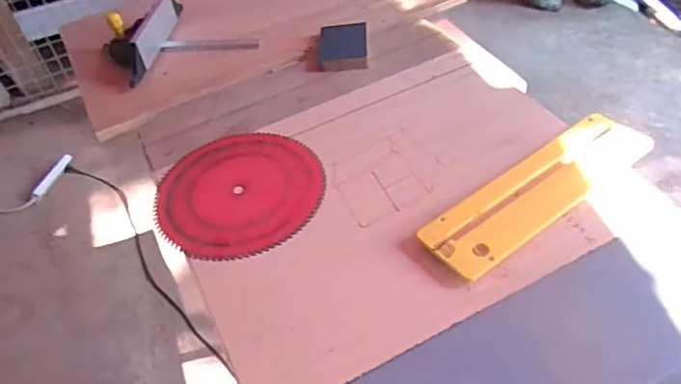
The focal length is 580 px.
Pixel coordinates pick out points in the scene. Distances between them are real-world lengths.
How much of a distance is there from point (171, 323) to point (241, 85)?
0.937 metres

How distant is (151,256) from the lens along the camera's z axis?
6.266 ft

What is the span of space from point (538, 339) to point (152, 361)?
127.0 cm

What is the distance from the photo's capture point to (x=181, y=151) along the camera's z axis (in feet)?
2.949

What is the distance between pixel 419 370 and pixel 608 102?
1.901 m

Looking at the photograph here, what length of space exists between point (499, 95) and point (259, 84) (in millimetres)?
408

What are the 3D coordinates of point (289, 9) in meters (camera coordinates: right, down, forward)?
(-0.104, -0.377, 1.192)

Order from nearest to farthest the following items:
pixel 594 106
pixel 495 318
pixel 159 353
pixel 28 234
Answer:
pixel 495 318, pixel 159 353, pixel 28 234, pixel 594 106

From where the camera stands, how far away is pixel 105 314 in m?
1.713

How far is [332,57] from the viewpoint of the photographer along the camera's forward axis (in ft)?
3.287

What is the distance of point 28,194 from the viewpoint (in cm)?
208.8

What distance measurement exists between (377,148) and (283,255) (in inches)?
9.11

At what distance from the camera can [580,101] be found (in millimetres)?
2172

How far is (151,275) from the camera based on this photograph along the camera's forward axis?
6.042 ft

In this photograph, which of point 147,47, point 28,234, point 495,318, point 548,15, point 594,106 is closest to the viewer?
point 495,318

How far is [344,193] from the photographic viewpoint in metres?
0.795

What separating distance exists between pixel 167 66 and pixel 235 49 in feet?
0.426

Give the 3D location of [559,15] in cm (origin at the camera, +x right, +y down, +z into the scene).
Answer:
(101.5, -81.4, 267.1)

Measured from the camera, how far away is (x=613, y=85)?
2247mm

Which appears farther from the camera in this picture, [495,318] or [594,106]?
[594,106]

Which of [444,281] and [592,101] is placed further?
[592,101]

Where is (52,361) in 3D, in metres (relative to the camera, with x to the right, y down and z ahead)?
(-0.781, 0.459, 1.567)

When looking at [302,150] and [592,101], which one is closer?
[302,150]
